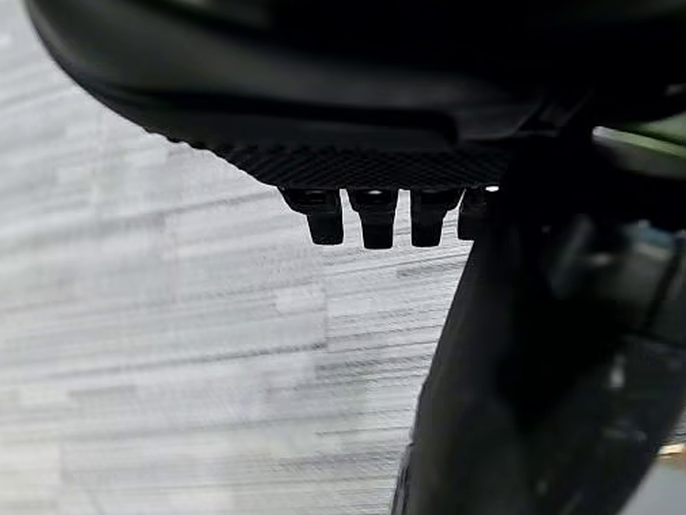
Can you tell how far the point at (x=7, y=4) is from the camera, in inches? Roughly is fine.
49
When you look at this photo, can you tell me which of the two, the point at (x=366, y=436) or the point at (x=537, y=122), is positioned farther away from the camera that took it?
point at (x=366, y=436)
Check whether the distance from the camera to the point at (x=93, y=141) is below 70 in.
Yep
Could you estimate how far the point at (x=203, y=199) is from the camera, in inches? Roughly is fine.
33
What depth does the camera see the point at (x=11, y=169) at, in inches? Roughly is fine.
40
